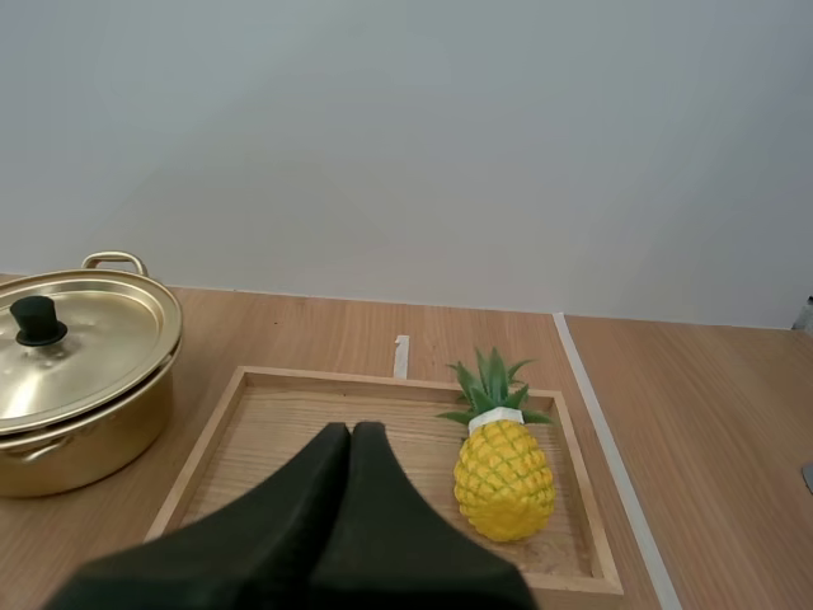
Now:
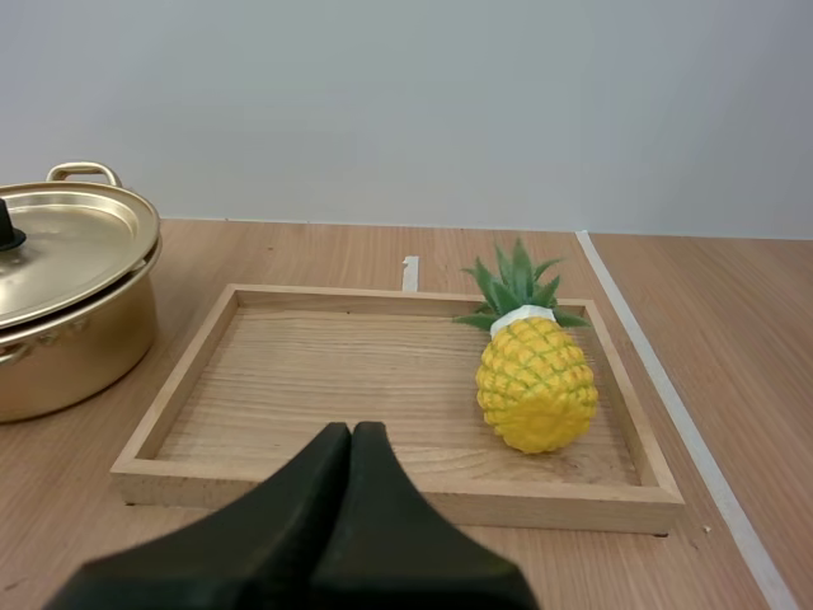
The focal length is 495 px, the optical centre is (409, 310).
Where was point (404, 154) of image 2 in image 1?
[400, 242]
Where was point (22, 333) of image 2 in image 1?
[67, 427]
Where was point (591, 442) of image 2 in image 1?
[551, 530]
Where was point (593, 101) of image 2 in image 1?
[569, 205]
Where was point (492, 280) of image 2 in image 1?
[471, 384]
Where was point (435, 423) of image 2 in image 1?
hidden
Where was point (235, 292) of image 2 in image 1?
[245, 374]
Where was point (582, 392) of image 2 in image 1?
[541, 494]
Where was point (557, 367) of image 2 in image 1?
[520, 473]
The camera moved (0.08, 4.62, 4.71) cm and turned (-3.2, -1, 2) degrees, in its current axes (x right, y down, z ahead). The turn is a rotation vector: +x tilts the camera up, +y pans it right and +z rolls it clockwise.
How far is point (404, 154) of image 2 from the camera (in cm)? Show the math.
Match in image 1: (400, 242)
Lens distortion: small
With the camera's turn undone = (400, 242) rotated by (3.2, 1, -2) degrees = (406, 214)
Shift in y = 214 - 154 = 60 px
Pixels from centre = 214 - 310 = -96 px
Depth = (focal length * move down - pixels from centre * move ahead) / shift = (495 * 4.62 - (-96) * 4.71) / 60 = (2286.9 - (-452.16)) / 60 = 2739.06 / 60 = 45.7 cm
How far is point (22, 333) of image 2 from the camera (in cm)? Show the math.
Match in image 1: (67, 427)
Lens distortion: small
With the camera's turn undone = (67, 427) rotated by (3.2, 1, -2) degrees = (87, 408)
Shift in y = 408 - 333 = 75 px
Pixels from centre = 408 - 310 = 98 px
Depth = (focal length * move down - pixels from centre * move ahead) / shift = (495 * 4.62 - 98 * 4.71) / 75 = (2286.9 - 461.58) / 75 = 1825.32 / 75 = 24.3 cm
